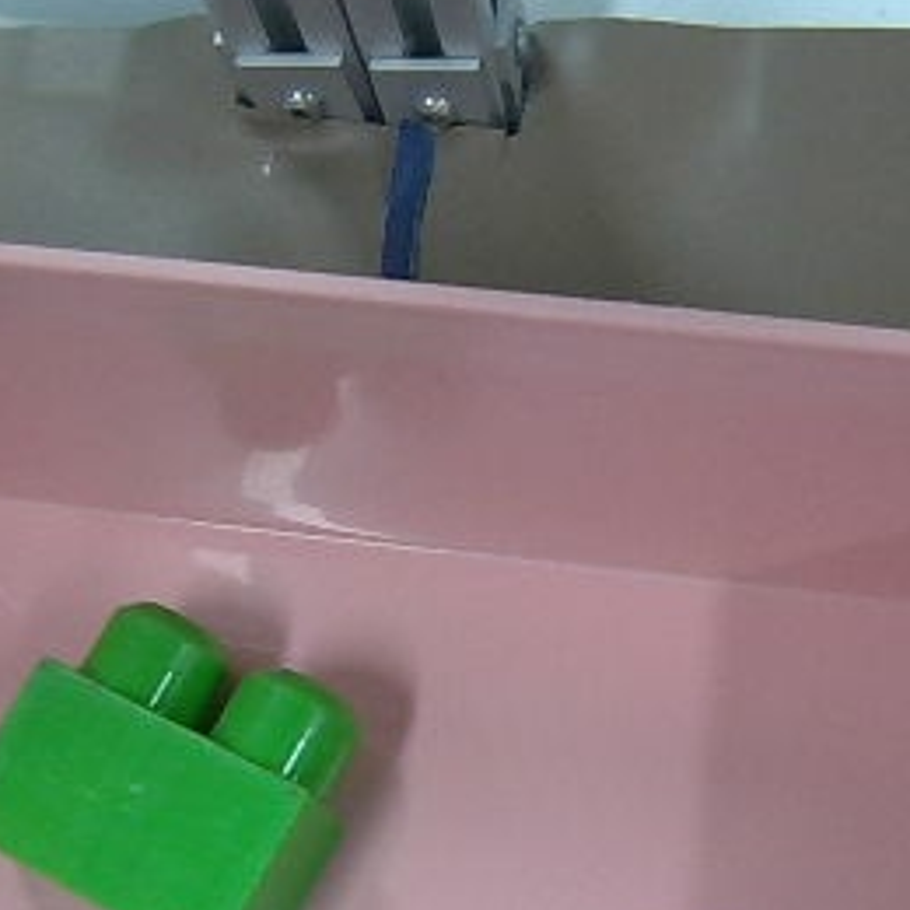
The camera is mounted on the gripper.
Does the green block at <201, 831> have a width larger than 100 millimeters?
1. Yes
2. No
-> 2
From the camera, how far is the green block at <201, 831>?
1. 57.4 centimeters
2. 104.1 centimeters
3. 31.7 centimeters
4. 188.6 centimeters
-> 3
